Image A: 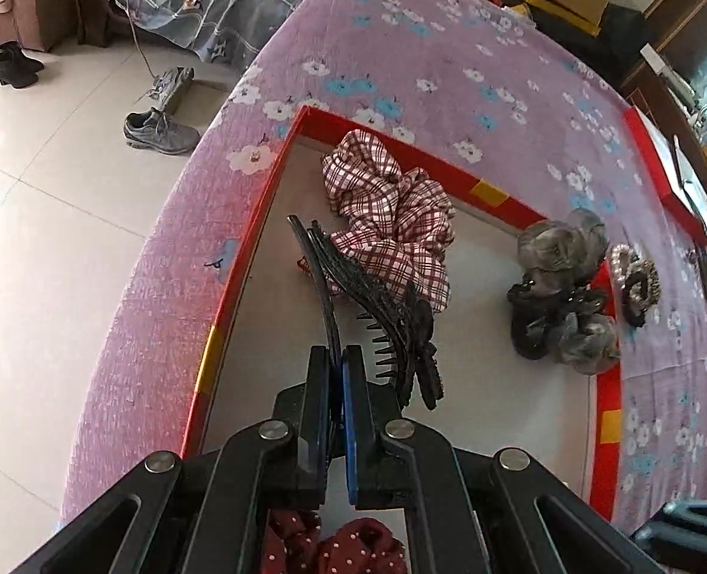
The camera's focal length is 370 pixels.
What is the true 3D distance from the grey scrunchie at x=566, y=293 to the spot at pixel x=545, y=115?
29 cm.
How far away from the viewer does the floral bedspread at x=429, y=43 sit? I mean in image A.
32 cm.
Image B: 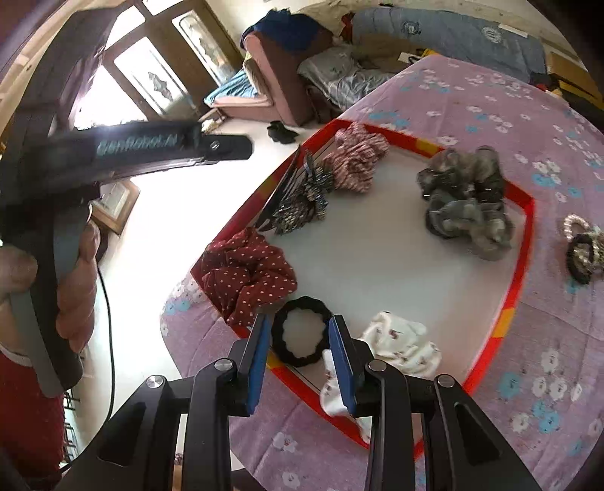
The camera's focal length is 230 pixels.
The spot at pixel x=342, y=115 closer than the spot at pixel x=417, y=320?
No.
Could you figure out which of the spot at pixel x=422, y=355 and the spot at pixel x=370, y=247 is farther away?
The spot at pixel x=370, y=247.
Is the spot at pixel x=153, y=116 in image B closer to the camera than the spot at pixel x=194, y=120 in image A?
No.
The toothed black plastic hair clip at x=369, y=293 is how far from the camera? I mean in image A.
14 cm.
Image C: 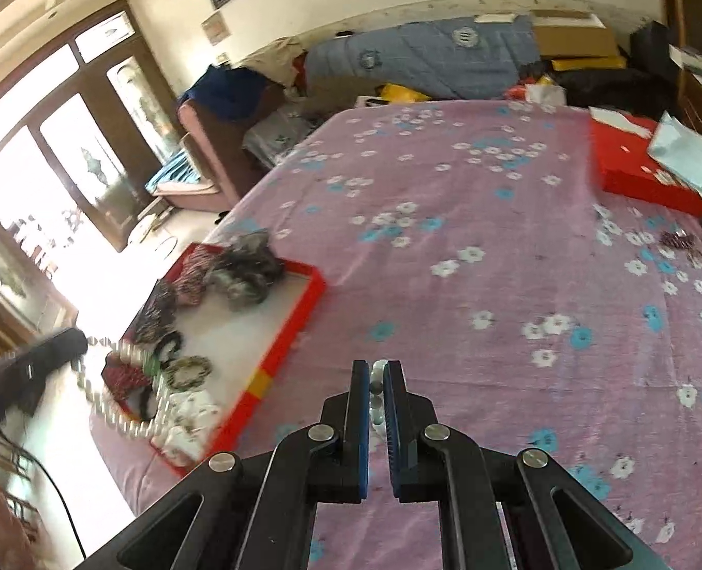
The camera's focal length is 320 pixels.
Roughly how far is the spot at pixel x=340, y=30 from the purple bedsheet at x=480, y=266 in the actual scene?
211 cm.
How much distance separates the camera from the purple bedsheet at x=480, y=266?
31 cm.
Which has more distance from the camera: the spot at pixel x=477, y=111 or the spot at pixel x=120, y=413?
The spot at pixel x=477, y=111.
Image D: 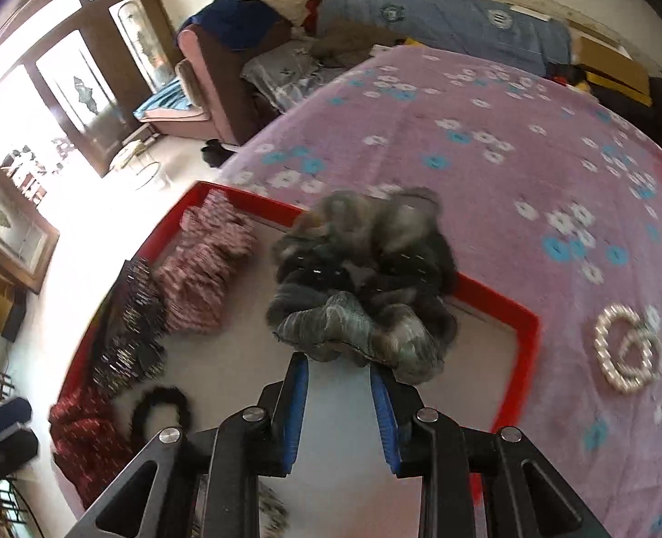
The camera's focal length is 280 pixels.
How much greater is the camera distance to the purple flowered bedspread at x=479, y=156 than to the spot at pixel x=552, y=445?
12 cm.
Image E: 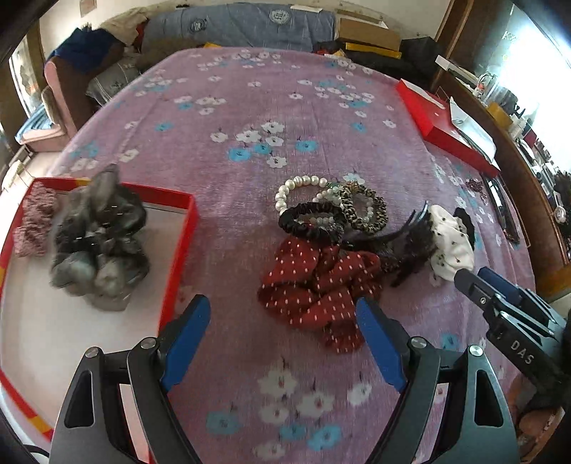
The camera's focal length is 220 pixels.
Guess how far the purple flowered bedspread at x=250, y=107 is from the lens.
27 cm.
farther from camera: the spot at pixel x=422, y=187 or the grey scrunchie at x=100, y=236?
The spot at pixel x=422, y=187.
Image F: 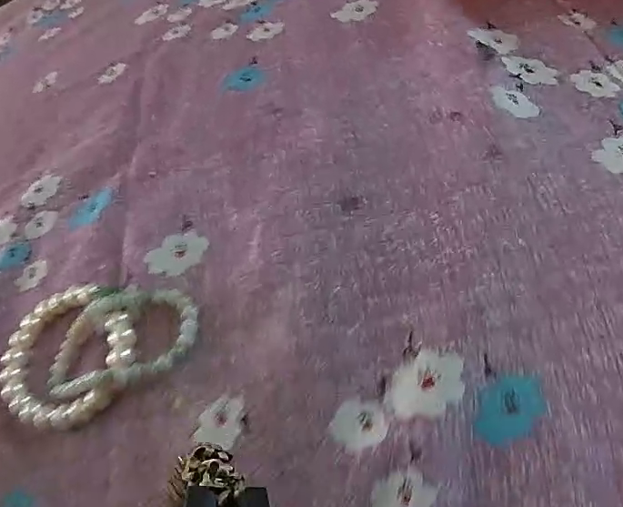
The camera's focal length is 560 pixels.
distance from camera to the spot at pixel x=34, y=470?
19 cm.
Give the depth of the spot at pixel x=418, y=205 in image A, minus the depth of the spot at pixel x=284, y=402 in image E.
4 cm.
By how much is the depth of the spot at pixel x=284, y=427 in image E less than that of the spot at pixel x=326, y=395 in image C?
16 cm.
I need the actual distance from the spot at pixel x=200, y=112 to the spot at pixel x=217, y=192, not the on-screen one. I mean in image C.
66 cm.
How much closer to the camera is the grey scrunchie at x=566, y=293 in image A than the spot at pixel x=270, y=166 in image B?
144 cm.
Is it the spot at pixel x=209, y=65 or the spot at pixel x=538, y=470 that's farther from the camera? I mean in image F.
The spot at pixel x=209, y=65.
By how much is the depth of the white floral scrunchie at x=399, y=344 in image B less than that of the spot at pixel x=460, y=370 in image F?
3 cm.
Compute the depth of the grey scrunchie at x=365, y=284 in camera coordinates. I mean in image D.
12 cm.
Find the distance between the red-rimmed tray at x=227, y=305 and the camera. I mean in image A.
13 cm.
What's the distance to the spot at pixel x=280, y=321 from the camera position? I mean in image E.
15 cm.
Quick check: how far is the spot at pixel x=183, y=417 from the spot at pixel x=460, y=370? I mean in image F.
10 cm.
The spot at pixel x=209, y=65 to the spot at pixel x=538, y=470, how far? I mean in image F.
27 cm.
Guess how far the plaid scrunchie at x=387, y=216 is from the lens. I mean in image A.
16 cm.
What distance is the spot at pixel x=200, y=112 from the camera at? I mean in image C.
146 cm.
